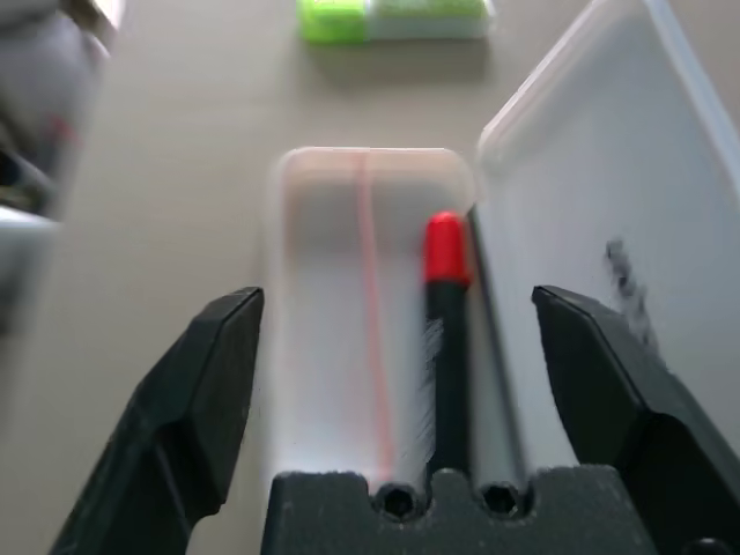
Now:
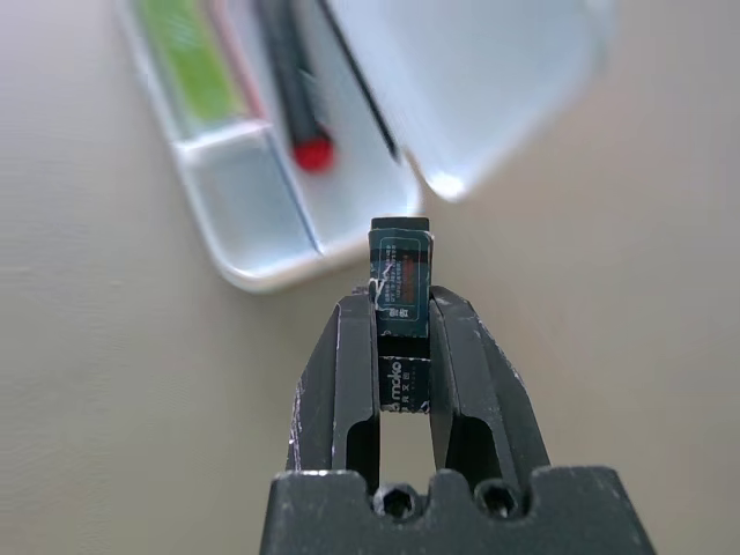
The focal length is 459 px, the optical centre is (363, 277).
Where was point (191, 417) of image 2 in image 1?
out of view
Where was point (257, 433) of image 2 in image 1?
out of view
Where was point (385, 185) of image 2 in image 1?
out of view
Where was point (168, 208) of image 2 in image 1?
[237, 521]
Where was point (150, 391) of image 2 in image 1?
out of view
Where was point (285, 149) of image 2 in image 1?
hidden
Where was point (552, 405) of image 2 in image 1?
out of view
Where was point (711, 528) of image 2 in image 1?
out of view
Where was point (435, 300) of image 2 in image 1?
on the gripper
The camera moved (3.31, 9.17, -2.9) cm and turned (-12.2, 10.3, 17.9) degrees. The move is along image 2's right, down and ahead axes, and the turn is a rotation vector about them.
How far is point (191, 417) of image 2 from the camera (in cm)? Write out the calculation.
In image 1: out of view, so can't triangulate
Estimated depth ≈ 16.9 cm
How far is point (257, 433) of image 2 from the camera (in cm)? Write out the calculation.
In image 1: out of view, so can't triangulate
Estimated depth ≈ 17.1 cm
